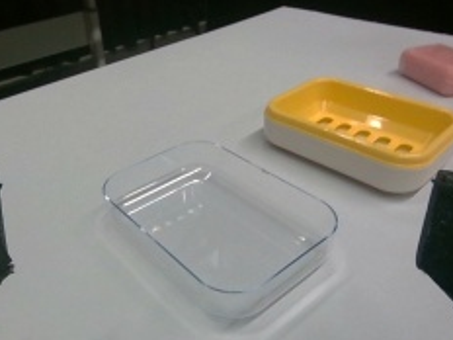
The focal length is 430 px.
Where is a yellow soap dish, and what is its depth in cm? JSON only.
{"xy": [379, 153], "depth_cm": 28.2}
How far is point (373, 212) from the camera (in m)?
0.285
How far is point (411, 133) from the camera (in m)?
0.341
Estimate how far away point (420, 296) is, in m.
0.226
